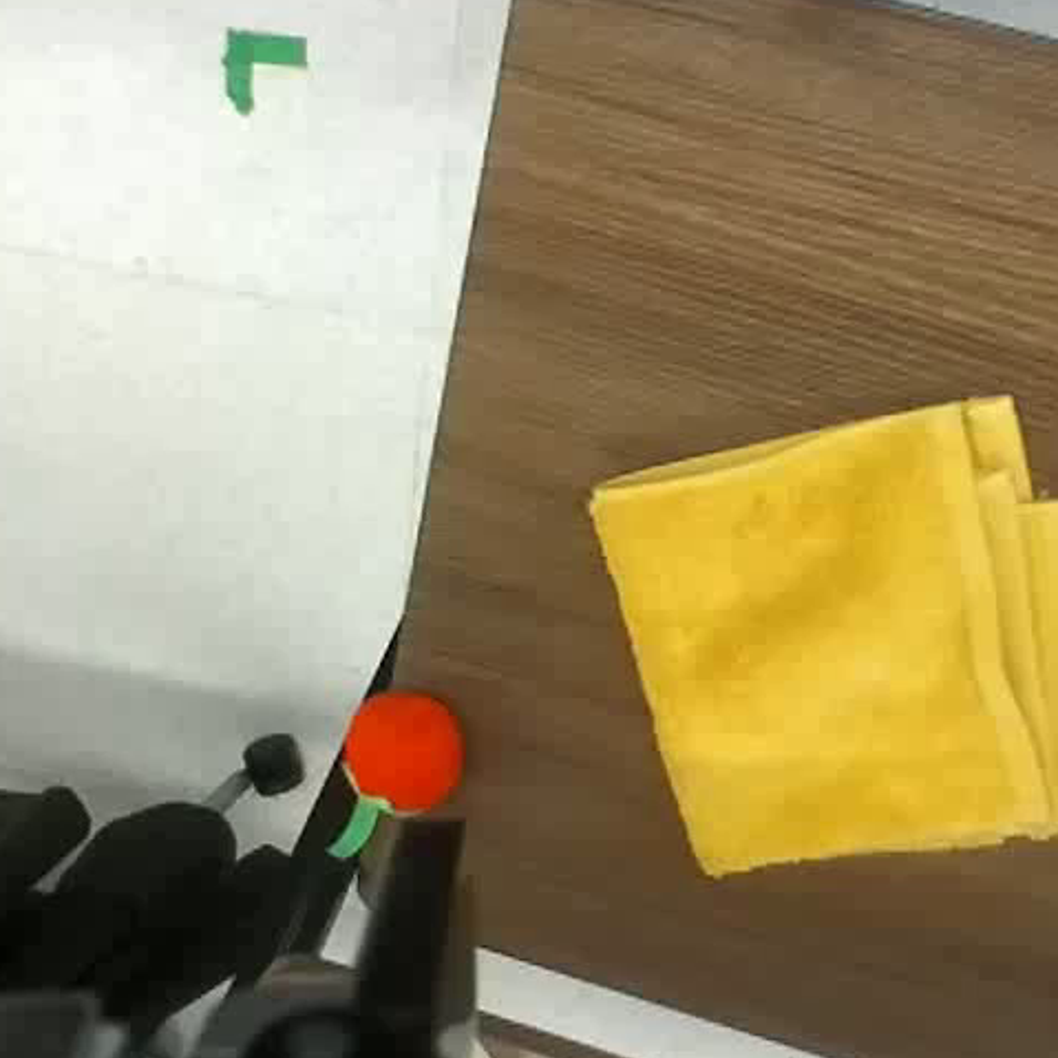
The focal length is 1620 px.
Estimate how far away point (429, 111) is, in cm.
133.4
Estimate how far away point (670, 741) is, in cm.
71.3
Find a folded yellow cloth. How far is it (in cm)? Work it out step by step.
Position in the image: (853, 646)
Edges: (817, 431), (904, 853)
Apparent size = √((904 − 817)² + (853 − 431)²) = 431 px
Actual size ≈ 18.6 cm
Depth = focal length × actual size ÷ apparent size = 1620 × 18.6 ÷ 431 = 69.9 cm
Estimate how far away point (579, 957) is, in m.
0.78
